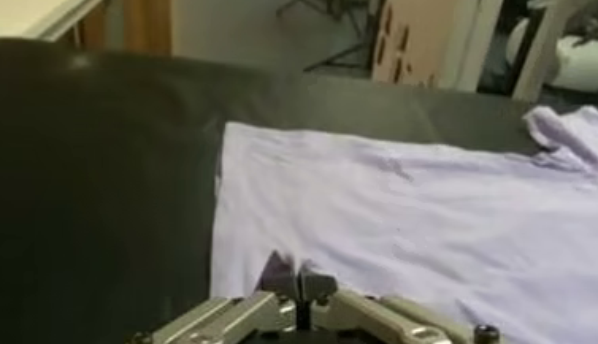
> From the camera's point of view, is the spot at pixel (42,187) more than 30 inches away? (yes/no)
no
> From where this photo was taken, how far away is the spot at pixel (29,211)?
14.9 inches
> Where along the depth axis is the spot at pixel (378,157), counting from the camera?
19.2 inches
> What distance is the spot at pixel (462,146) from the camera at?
21.1 inches
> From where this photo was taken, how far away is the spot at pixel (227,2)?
136.6 inches
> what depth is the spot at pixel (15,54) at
22.9 inches
